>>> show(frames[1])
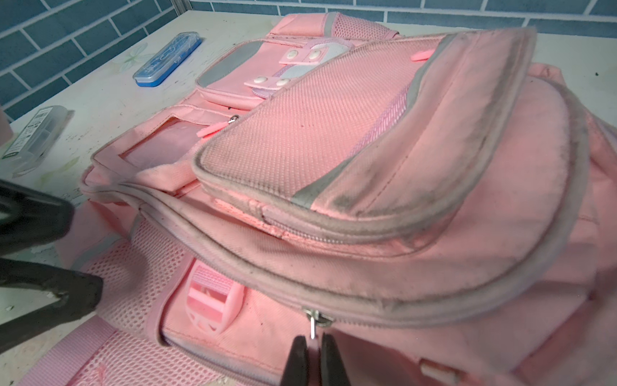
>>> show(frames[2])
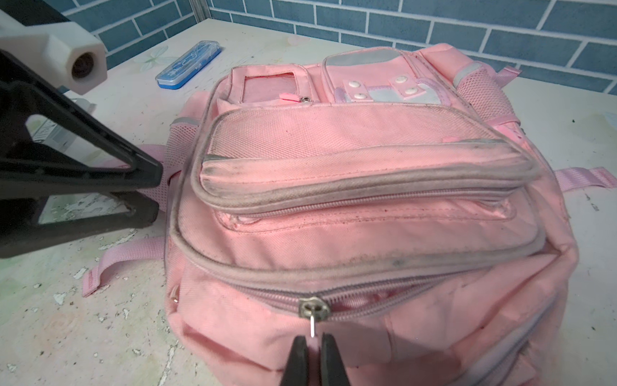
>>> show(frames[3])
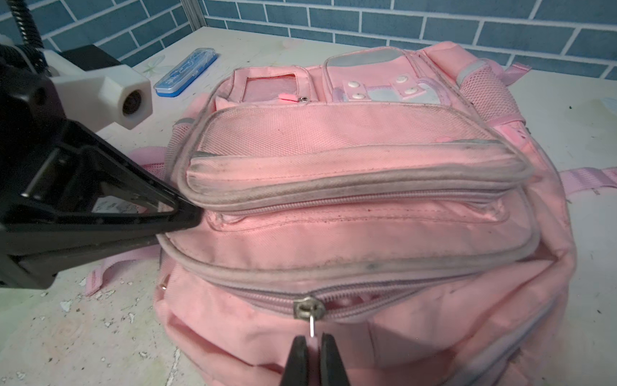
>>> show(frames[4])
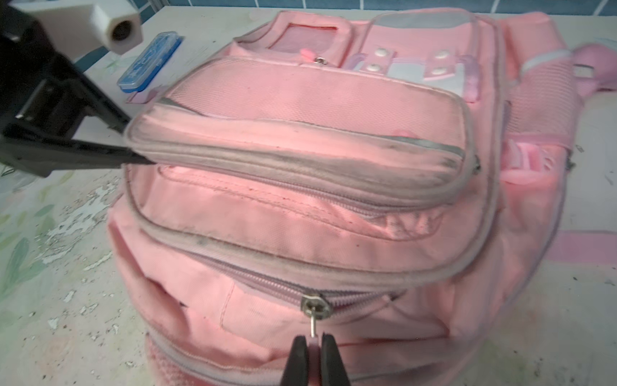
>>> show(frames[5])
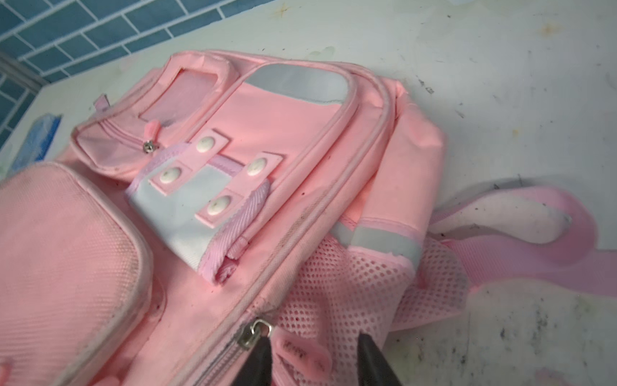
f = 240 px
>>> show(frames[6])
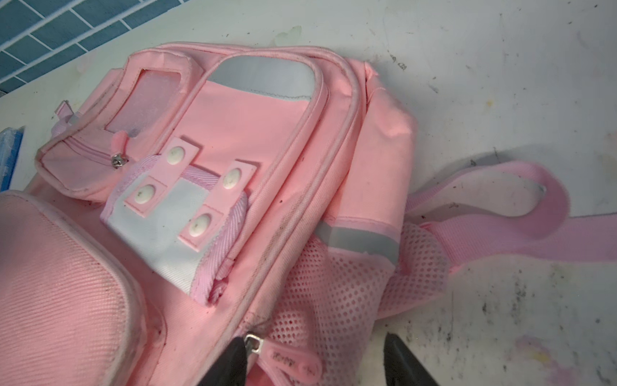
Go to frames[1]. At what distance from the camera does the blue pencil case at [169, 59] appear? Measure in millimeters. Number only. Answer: 468
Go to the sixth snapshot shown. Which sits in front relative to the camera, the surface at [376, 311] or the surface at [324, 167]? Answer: surface at [376, 311]
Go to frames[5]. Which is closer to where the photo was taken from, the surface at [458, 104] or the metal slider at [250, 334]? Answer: metal slider at [250, 334]
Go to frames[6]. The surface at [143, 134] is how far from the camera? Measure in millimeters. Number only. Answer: 206
